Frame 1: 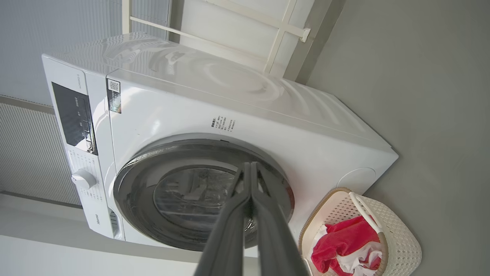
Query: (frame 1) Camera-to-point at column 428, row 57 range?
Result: approx. 48.3 centimetres
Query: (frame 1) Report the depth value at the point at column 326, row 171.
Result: approx. 50.8 centimetres
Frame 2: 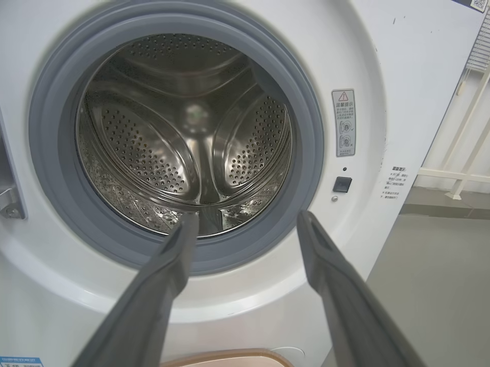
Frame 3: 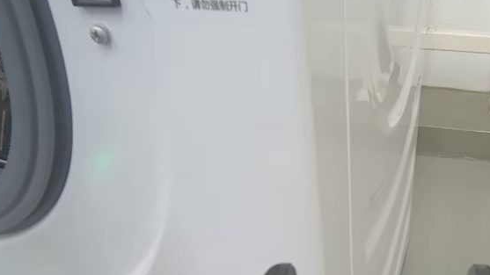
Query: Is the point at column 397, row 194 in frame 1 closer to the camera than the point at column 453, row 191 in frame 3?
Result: yes
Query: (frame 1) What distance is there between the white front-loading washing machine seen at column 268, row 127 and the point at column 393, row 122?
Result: approx. 42.0 centimetres
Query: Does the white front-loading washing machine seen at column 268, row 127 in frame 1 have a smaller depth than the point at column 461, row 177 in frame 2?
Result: yes
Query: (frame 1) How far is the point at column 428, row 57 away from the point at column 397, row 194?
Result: approx. 38.4 centimetres
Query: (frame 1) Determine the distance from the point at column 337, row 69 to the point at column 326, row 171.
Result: approx. 64.6 centimetres
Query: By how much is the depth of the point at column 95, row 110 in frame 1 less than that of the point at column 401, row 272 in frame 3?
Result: 23.5 centimetres
